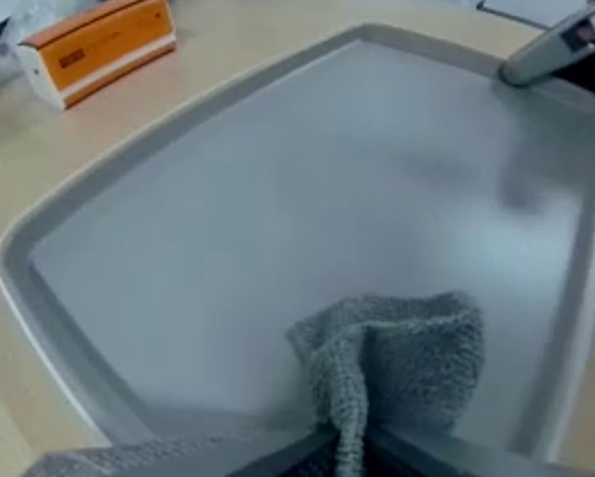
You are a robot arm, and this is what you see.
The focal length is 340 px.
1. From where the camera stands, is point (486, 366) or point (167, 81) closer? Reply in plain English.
That would be point (486, 366).
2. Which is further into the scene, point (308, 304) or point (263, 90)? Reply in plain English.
I'd go with point (263, 90).
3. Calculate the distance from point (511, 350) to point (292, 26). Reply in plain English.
465 mm
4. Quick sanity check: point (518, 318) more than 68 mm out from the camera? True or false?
true
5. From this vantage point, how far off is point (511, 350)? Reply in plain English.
122 mm, roughly.
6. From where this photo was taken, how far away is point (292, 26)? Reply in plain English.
429 mm, roughly.
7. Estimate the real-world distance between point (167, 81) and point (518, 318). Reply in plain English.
Close to 374 mm.
